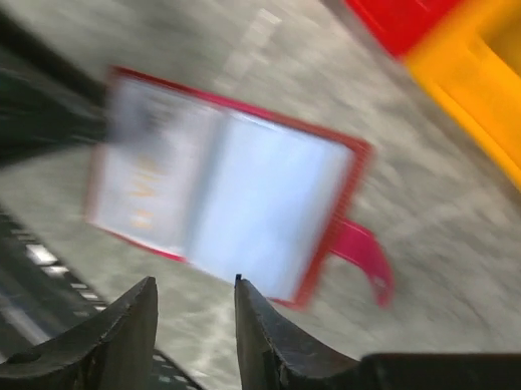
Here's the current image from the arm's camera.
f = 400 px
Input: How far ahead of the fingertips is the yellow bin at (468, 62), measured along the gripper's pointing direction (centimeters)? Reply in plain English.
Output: The approach-axis offset between the TCP and the yellow bin at (468, 62) is 6.1 centimeters.
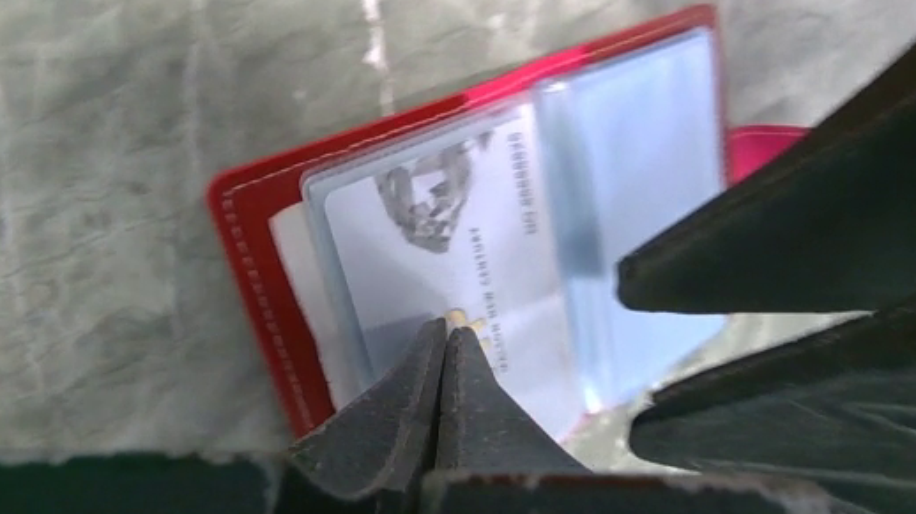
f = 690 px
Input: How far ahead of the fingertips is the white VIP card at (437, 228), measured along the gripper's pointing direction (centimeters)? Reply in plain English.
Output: The approach-axis offset between the TCP and the white VIP card at (437, 228) is 1.9 centimeters.
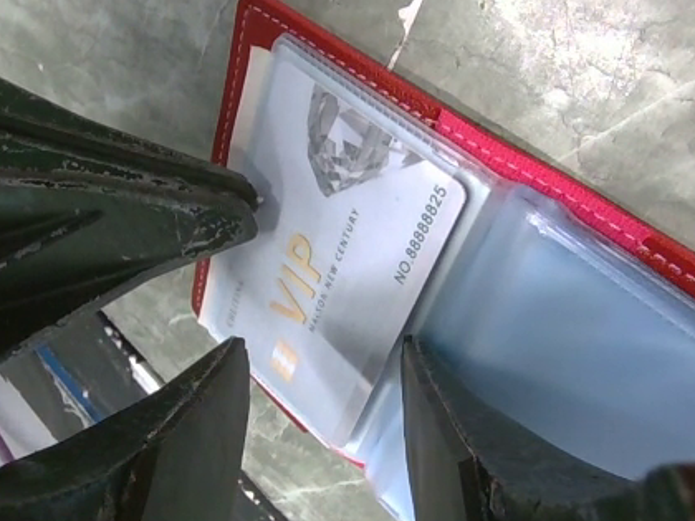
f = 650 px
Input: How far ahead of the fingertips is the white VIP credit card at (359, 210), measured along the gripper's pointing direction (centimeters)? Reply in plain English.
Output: The approach-axis offset between the TCP and the white VIP credit card at (359, 210) is 2.0 centimeters.
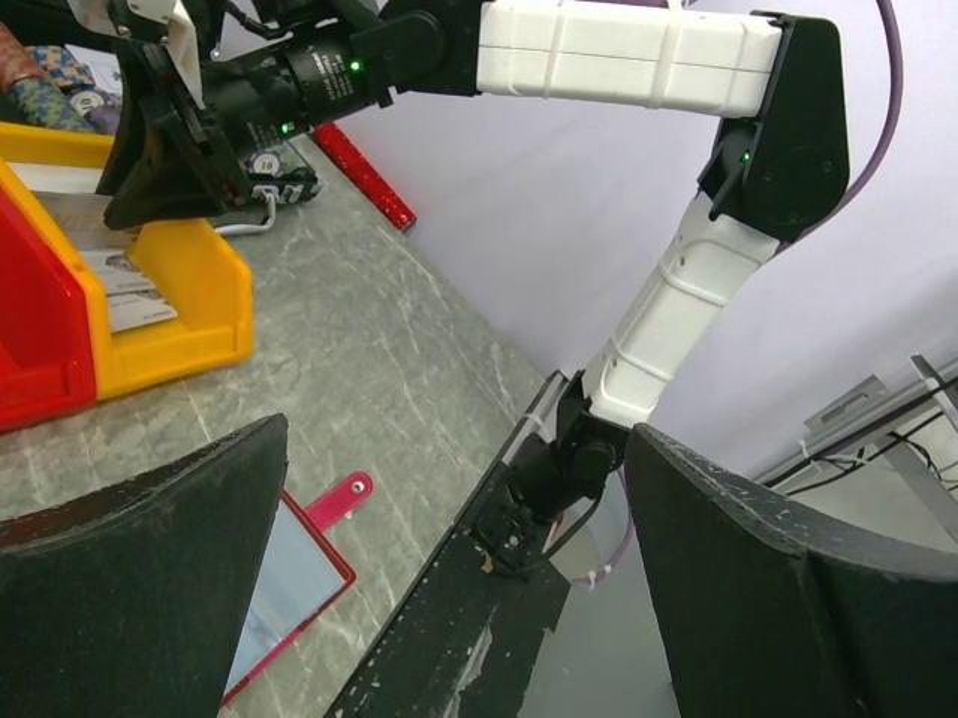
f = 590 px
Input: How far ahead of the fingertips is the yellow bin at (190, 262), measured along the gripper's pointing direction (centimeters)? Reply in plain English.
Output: The approach-axis offset between the TCP and the yellow bin at (190, 262) is 25.1 centimeters.
